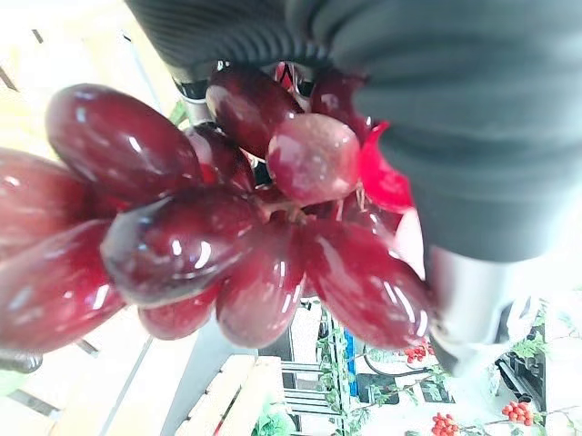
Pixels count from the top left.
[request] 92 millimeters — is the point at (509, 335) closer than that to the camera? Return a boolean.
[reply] true
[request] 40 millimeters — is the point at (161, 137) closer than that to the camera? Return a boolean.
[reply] false
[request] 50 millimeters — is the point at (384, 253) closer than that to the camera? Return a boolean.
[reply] false
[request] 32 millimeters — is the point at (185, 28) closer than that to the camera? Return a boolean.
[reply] false
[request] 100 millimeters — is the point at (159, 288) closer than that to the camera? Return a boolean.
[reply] true
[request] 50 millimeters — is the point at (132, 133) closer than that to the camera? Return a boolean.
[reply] false
